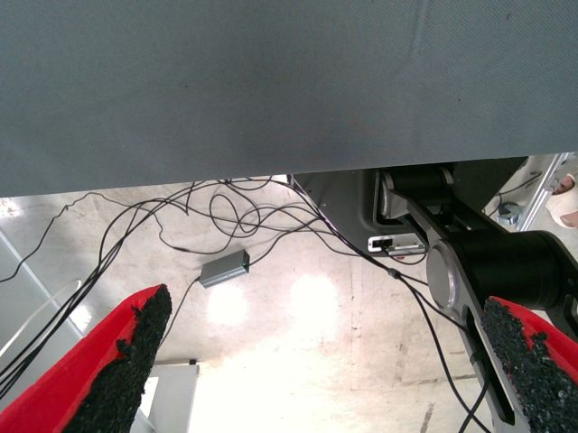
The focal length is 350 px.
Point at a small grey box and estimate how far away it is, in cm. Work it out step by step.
Location: (225, 268)
Opposite edges: (198, 279), (249, 259)
Size in pixels = sqrt((249 - 198)^2 + (279 - 259)^2) = 55 px
Real size ≈ 22.3 cm
Depth = focal length * real size / size in pixels = 350 * 22.3 / 55 = 141.9 cm
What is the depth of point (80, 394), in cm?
6.1
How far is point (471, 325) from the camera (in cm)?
48.0
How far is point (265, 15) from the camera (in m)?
0.17
